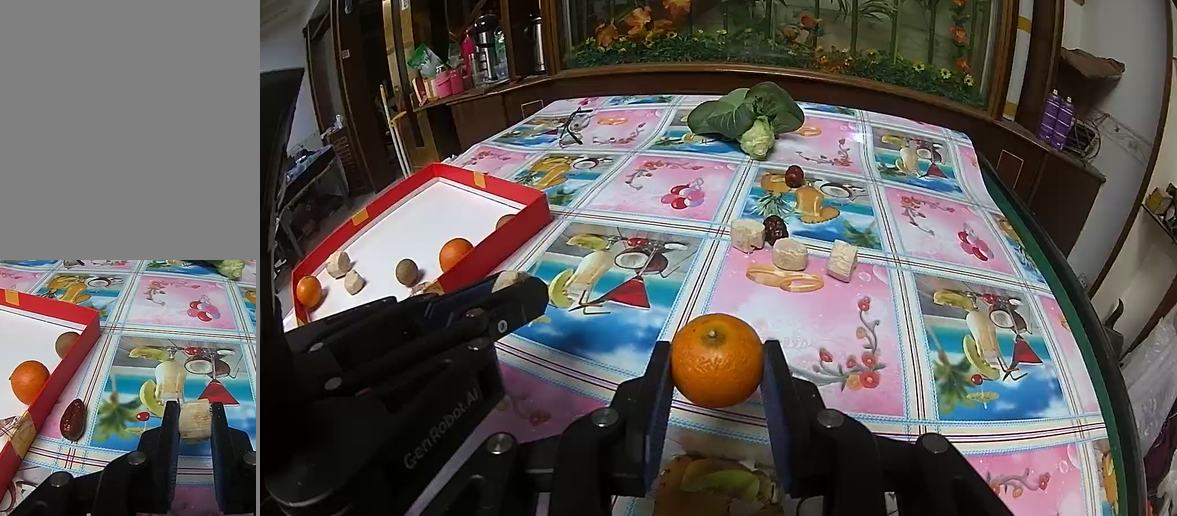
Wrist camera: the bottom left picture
* **the red-rimmed white tray located at x=73, y=369 range from camera:** 211 millimeters.
* **the pale cut fruit chunk located at x=194, y=424 range from camera:** 123 millimeters.
* **pixel x=150, y=399 range from camera:** 194 millimeters.
* **the date located at x=72, y=425 range from camera:** 166 millimeters.
* **pixel x=231, y=442 range from camera:** 87 millimeters.
* **pixel x=79, y=491 range from camera:** 81 millimeters.
* **true distance the pale cut fruit chunk located at x=194, y=424 to the red-rimmed white tray located at x=73, y=369:** 122 millimeters.
* **the date located at x=72, y=425 ↔ pixel x=79, y=491 distance:** 88 millimeters.
